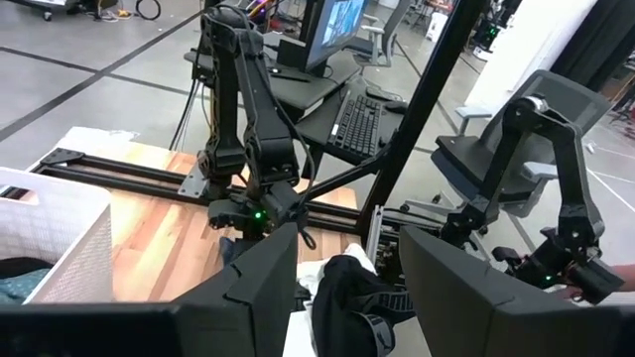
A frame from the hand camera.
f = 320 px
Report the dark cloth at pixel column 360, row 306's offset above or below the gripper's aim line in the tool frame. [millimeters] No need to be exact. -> Down: 269 mm.
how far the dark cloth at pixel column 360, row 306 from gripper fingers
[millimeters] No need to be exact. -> 385 mm.
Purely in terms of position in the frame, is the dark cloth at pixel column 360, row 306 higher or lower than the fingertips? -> Lower.
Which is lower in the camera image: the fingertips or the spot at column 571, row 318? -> The spot at column 571, row 318.
